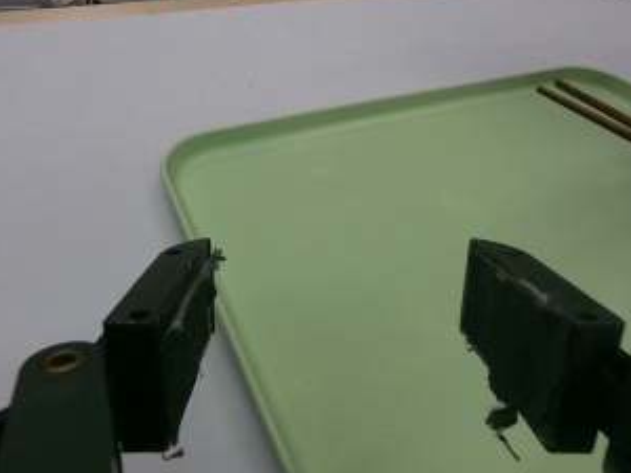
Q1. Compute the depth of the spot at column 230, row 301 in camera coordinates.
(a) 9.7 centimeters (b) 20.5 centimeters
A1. b

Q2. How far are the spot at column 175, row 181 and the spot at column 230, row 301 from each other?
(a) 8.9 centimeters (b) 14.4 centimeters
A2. a

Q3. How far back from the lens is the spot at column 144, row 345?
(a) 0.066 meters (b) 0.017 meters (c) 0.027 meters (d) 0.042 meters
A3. a

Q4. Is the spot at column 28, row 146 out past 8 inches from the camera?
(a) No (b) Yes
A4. b

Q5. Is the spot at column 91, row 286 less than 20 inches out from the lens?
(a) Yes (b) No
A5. a

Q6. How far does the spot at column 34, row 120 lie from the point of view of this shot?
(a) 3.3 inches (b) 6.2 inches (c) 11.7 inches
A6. c

